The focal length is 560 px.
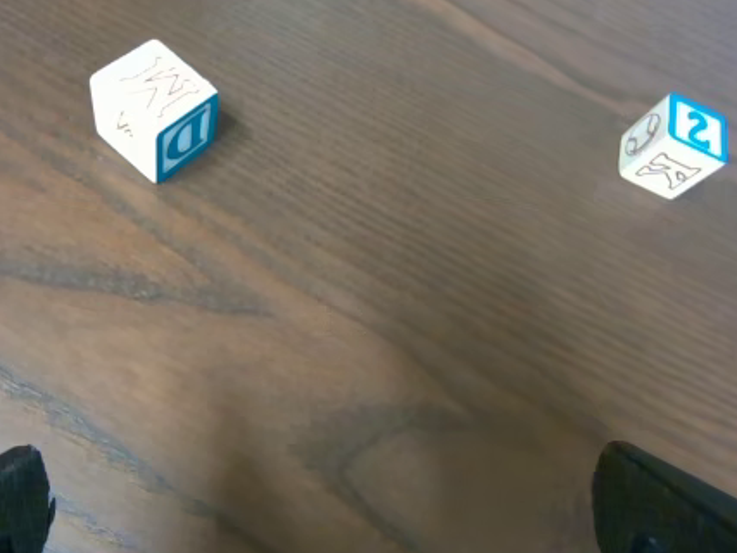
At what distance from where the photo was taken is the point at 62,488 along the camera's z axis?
5.81 inches

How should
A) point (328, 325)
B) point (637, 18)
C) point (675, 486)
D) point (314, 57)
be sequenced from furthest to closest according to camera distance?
1. point (637, 18)
2. point (314, 57)
3. point (328, 325)
4. point (675, 486)

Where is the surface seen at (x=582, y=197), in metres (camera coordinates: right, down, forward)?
(0.095, -0.035, 0.263)

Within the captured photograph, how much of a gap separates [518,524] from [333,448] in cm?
6.7

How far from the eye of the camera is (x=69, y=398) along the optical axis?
158mm

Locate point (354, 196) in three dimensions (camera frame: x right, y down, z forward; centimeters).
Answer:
(-0.6, -3.2, 22.2)

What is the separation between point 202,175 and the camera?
204 mm

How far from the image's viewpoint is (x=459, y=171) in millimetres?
246

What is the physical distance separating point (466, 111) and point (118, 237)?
0.164m

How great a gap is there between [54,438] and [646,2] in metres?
0.385

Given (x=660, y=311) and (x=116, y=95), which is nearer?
(x=116, y=95)

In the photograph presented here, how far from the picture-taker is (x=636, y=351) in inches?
9.27

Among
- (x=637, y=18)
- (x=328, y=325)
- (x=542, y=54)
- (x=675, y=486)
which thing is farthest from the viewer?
(x=637, y=18)

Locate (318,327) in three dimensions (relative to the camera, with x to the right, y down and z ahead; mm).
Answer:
(-18, 18, 194)

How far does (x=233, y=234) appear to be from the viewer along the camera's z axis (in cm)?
19.8

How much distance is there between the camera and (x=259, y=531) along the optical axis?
0.527 ft

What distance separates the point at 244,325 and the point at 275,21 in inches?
5.69

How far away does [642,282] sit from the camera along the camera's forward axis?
25.2 centimetres

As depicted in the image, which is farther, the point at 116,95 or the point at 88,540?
the point at 116,95

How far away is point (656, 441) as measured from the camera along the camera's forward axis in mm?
221

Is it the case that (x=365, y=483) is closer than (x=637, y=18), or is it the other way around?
(x=365, y=483)

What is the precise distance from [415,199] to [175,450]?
0.435 ft

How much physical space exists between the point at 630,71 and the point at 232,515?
0.299m
